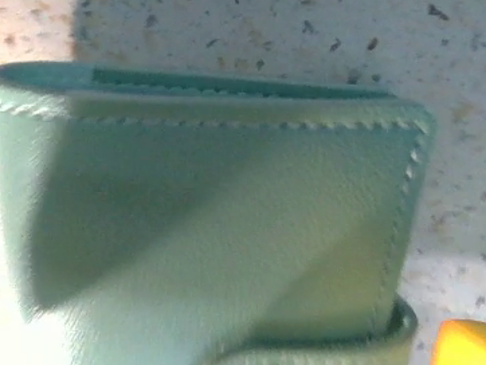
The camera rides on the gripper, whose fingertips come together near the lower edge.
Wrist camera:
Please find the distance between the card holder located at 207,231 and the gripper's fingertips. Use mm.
about 24 millimetres
